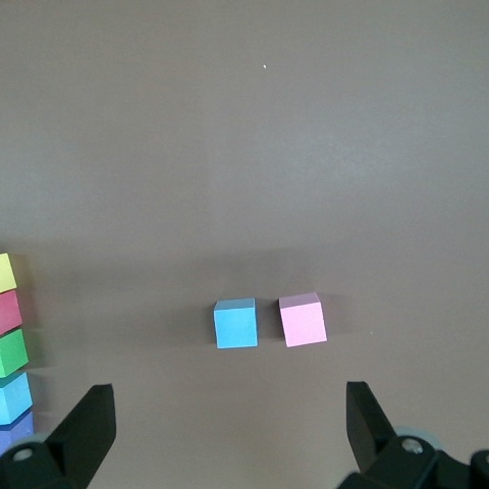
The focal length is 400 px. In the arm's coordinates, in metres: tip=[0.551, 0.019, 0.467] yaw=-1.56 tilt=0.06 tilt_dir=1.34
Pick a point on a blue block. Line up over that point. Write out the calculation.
Blue block: pixel (235, 316)
Going straight down, the gripper lands at: (265, 253)
Offset right in the picture ≈ -0.043 m
Offset up in the picture ≈ -0.088 m
Picture right, in the arm's axes = (cos(yaw), sin(yaw)) = (cos(-1.56), sin(-1.56)) = (0.011, -1.000)
Picture up, in the arm's axes = (-sin(yaw), cos(yaw)) = (1.000, 0.011)
Move = offset right · picture right + offset up · picture up = -0.043 · (0.011, -1.000) + (-0.088) · (1.000, 0.011) = (-0.088, 0.042) m
Goal = tip + move = (0.551, 0.019) + (-0.088, 0.042) = (0.463, 0.061) m
Length of the move = √((-0.088)² + 0.042²) = 0.098 m
Lined up already (within 0.02 m)? 0.098 ≥ 0.02, so no
